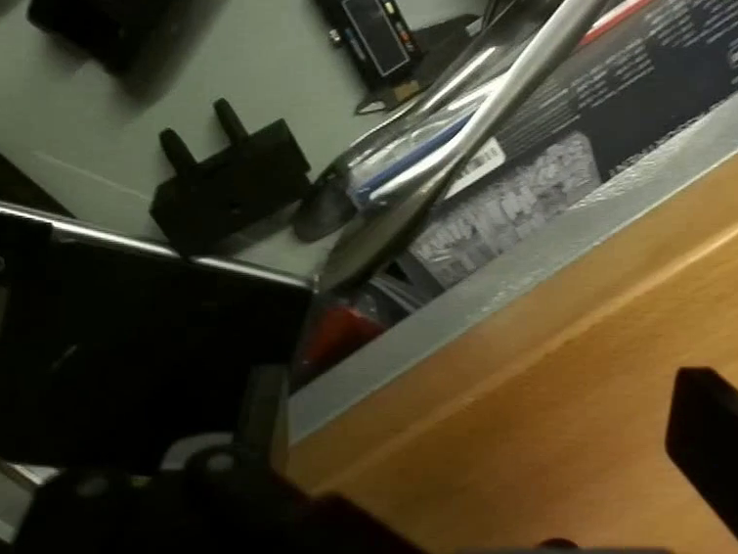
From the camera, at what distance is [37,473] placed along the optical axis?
0.43 metres

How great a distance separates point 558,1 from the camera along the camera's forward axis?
1.119 feet

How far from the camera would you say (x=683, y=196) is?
11.18 inches

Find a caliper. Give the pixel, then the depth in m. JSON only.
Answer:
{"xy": [373, 29], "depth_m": 0.346}

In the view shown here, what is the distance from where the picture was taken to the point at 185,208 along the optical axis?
35.3cm

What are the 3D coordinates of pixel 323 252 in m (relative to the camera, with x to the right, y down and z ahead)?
(-0.026, -0.014, 0.402)

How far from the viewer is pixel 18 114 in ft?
1.16

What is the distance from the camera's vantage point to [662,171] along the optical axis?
303mm

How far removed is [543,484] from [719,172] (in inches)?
5.67

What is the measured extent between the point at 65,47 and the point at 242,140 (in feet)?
0.31

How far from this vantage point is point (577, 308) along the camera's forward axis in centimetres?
27.4

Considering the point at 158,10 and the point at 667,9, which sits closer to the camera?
the point at 158,10

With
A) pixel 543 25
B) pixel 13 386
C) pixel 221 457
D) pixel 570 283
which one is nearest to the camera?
pixel 221 457

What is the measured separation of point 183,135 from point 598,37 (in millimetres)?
209

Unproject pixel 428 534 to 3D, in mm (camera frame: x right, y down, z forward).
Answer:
(26, 113, 313)

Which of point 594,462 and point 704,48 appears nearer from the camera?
point 594,462

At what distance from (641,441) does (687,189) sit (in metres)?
0.10

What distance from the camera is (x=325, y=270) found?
1.196 feet
